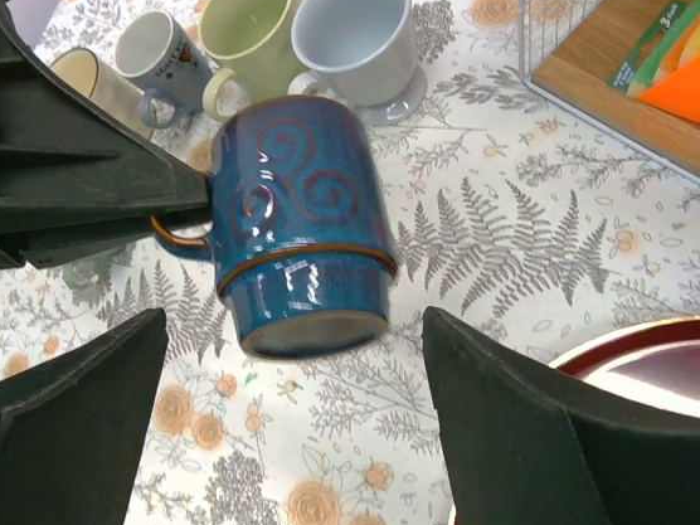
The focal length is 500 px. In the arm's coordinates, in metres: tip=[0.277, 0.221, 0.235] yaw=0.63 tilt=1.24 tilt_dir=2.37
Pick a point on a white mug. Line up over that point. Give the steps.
White mug: pixel (351, 29)
Where the gripper would land: (292, 318)
Gap right in the image ≈ -0.028 m, ignoring height (the point only appears right of the landing spot because of the viewpoint)
Gap up in the image ≈ 0.248 m
Image right, in the arm's axes = (cos(yaw), sin(yaw)) = (cos(0.63), sin(0.63)) = (0.808, 0.589)
Image up, in the arm's axes = (-sin(yaw), cos(yaw)) = (-0.589, 0.808)
Move = gap right · image right + gap up · image up = -0.028 · (0.808, 0.589) + 0.248 · (-0.589, 0.808) = (-0.169, 0.184) m
Target = tip + move = (0.277, 0.221) + (-0.169, 0.184) = (0.108, 0.405) m
Length of the move = √((-0.169)² + 0.184²) = 0.250 m
Lined up to begin with (within 0.02 m)? 0.250 ≥ 0.02, so no
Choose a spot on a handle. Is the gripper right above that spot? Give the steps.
Handle: pixel (223, 76)
Where the gripper would land: (292, 318)
Gap right in the image ≈ -0.132 m
Gap up in the image ≈ 0.233 m
Image right, in the arm's axes = (cos(yaw), sin(yaw)) = (cos(0.63), sin(0.63)) = (0.808, 0.589)
Image up, in the arm's axes = (-sin(yaw), cos(yaw)) = (-0.589, 0.808)
Move = gap right · image right + gap up · image up = -0.132 · (0.808, 0.589) + 0.233 · (-0.589, 0.808) = (-0.244, 0.111) m
Target = tip + move = (0.277, 0.221) + (-0.244, 0.111) = (0.033, 0.332) m
Length of the move = √((-0.244)² + 0.111²) = 0.268 m
Lined up (within 0.02 m)? 0.268 ≥ 0.02, so no
